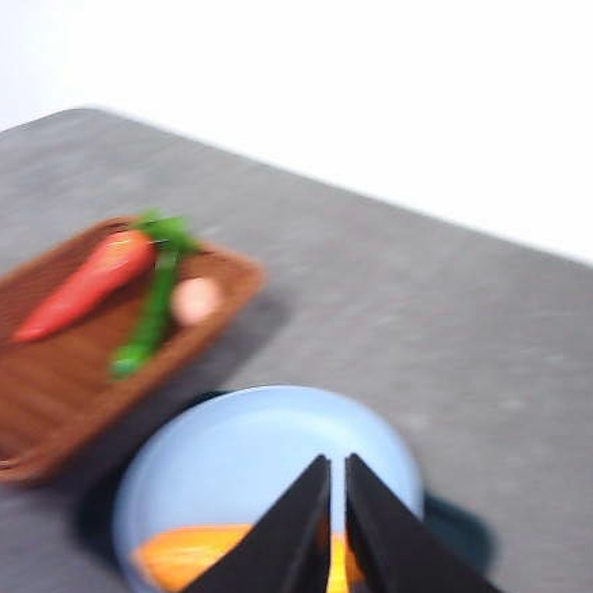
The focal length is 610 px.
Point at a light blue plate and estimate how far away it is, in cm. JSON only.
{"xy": [225, 459], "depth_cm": 47.1}
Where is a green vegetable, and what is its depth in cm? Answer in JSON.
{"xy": [150, 332], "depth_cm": 52.0}
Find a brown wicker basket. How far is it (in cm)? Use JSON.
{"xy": [7, 408], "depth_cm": 48.3}
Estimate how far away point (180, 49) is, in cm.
85.9
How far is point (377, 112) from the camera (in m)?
0.758
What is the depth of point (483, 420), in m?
0.526
